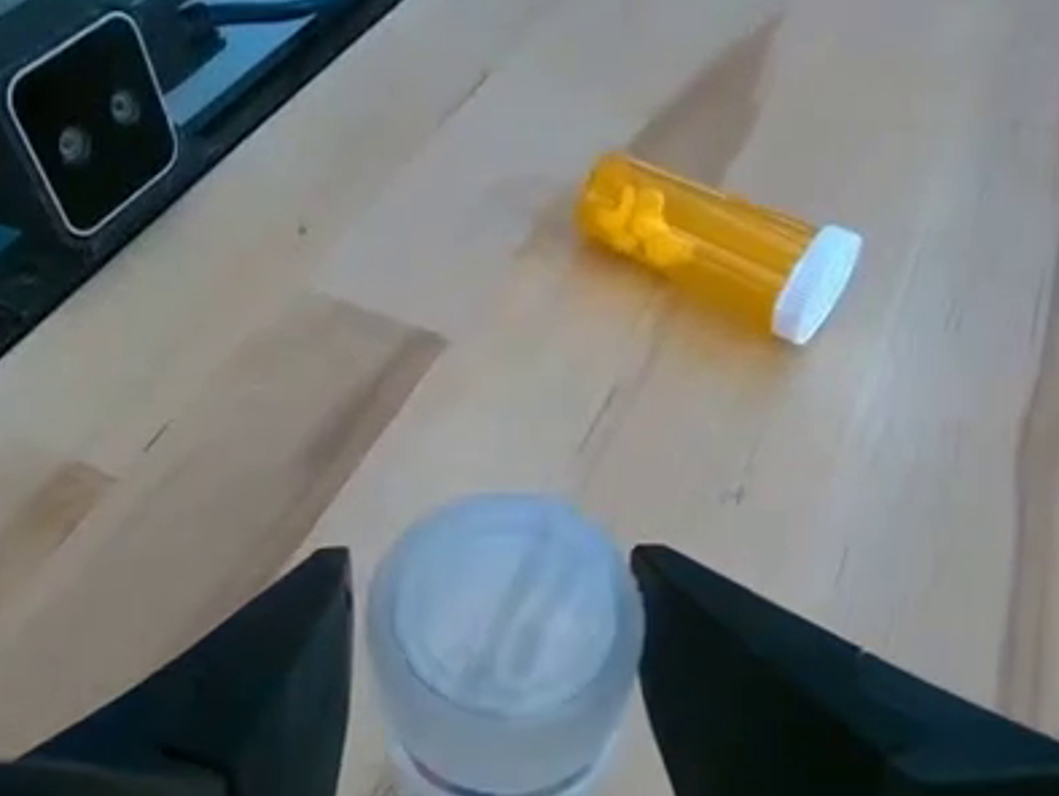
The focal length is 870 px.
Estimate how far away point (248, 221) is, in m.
0.24
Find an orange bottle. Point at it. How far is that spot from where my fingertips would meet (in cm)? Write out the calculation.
Where the fingertips would meet: pixel (506, 580), depth ≈ 10.9 cm
Orange bottle: pixel (761, 264), depth ≈ 19.5 cm
Ahead = object depth − fingertip depth = 19.5 − 10.9 = 8.6 cm
Right of the fingertips ≈ 6.6 cm
Down from the fingertips ≈ -5.6 cm
Straight-line distance = √(ahead² + right² + down²) = √(8.6² + 6.6² + (-5.6)²) = 12.2 cm
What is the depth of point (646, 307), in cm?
21.1
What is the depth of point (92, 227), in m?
0.22
